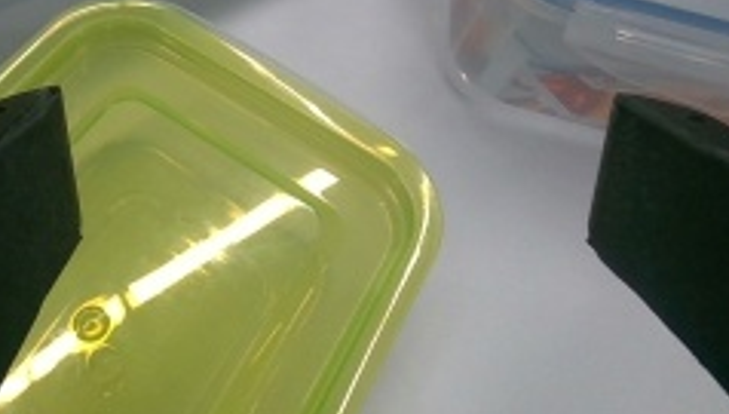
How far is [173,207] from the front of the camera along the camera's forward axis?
0.648 ft

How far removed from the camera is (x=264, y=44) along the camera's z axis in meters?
0.231

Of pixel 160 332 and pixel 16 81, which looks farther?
pixel 160 332

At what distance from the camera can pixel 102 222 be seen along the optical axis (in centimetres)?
18.9

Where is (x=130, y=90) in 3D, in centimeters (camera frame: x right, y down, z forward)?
(-5.9, -2.9, 16.0)

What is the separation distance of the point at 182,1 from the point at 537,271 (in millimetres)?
153

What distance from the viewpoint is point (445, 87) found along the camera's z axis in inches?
9.68

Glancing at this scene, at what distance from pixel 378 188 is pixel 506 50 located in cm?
8.0

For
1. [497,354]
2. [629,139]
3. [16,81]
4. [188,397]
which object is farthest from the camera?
[497,354]

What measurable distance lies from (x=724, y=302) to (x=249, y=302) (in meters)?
0.131

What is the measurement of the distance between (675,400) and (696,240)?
0.491 ft

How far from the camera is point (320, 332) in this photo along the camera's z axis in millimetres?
195

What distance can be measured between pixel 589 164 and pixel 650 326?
5.9 cm

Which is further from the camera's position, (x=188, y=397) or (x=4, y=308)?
(x=188, y=397)

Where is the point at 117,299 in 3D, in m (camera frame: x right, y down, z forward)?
(-0.069, 0.026, 0.183)

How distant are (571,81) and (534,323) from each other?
77 mm

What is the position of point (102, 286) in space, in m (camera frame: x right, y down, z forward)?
(-0.074, 0.023, 0.183)

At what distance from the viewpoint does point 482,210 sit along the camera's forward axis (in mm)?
229

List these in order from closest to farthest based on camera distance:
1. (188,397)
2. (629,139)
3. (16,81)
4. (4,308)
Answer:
(4,308) → (629,139) → (16,81) → (188,397)

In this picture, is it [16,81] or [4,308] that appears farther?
[16,81]

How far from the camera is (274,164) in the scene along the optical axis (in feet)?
0.541

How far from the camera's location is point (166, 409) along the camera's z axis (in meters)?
0.176

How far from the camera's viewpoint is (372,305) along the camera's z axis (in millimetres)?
155
